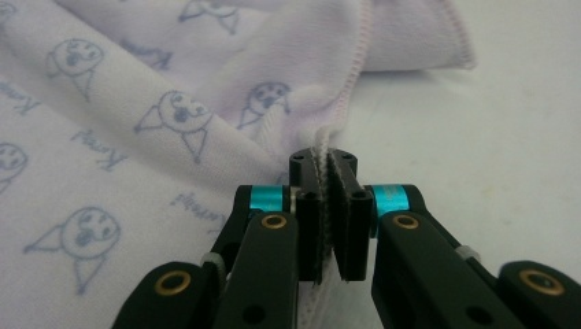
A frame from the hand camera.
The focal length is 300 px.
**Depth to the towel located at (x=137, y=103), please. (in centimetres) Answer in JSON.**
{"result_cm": 11.9}

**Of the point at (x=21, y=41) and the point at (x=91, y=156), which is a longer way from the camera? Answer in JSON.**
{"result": "point at (x=21, y=41)"}

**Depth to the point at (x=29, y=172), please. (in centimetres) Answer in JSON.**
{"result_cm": 10.5}

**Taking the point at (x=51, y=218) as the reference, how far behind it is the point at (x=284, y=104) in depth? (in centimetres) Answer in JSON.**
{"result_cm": 2.6}

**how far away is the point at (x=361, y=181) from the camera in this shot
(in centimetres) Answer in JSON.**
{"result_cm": 11.6}

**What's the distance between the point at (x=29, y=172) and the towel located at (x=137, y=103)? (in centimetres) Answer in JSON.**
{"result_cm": 4.4}

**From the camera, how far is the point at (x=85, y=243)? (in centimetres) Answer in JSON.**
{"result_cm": 9.1}

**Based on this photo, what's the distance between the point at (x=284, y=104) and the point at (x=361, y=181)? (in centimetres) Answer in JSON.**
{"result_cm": 4.3}

